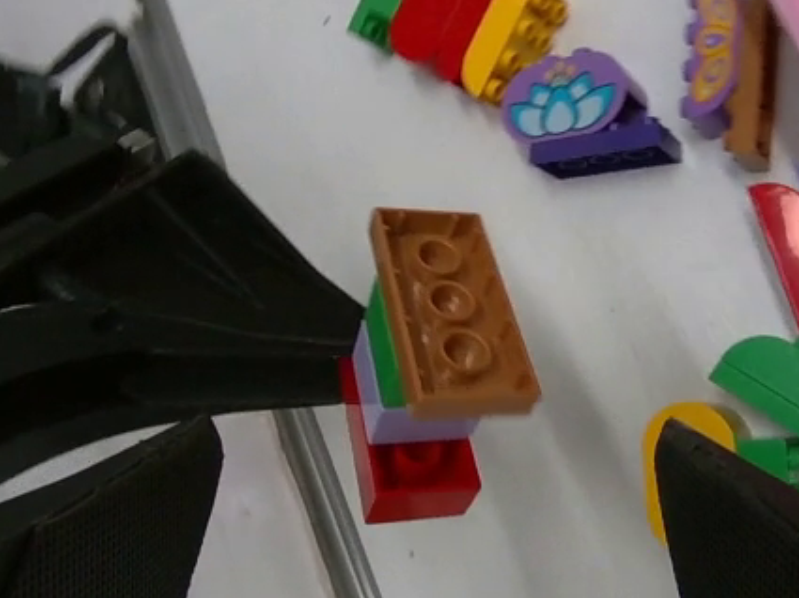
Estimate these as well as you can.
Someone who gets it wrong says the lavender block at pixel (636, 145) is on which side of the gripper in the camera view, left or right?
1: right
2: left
2: left
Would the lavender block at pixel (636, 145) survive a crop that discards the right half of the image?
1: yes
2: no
2: no
